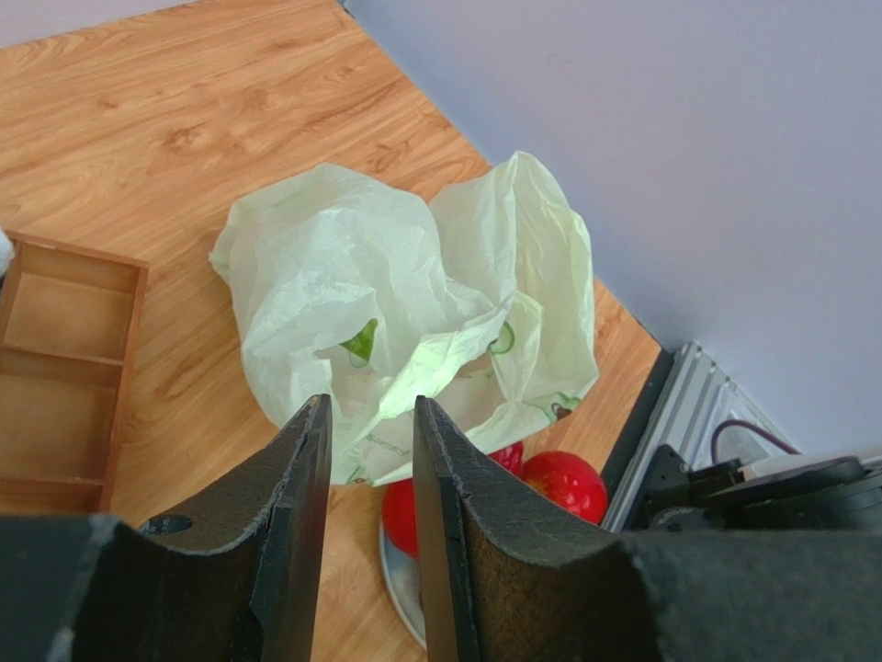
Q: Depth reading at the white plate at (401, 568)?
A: The camera sees the white plate at (401, 568) at a depth of 0.49 m.
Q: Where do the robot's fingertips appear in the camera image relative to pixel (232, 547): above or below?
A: The robot's fingertips appear above pixel (232, 547) in the camera image.
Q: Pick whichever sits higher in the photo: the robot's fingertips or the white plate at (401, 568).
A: The robot's fingertips are higher in the photo.
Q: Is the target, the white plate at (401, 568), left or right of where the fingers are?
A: Relative to the end effector, the white plate at (401, 568) falls on the right.
